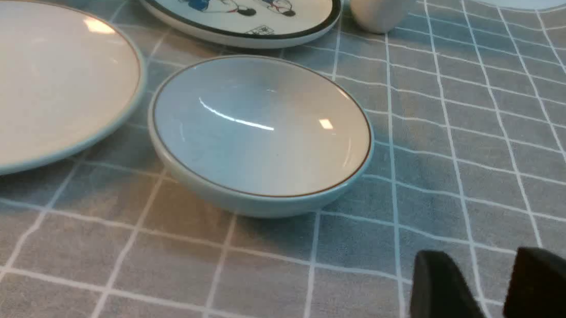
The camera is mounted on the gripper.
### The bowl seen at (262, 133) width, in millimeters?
Around 127 millimeters, I'd say.

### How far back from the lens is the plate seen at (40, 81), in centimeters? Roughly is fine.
Somewhere near 31 centimeters.

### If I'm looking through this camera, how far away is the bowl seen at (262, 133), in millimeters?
I'd say 315 millimeters.

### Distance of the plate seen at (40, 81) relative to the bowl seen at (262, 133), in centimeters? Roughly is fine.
About 15 centimeters apart.

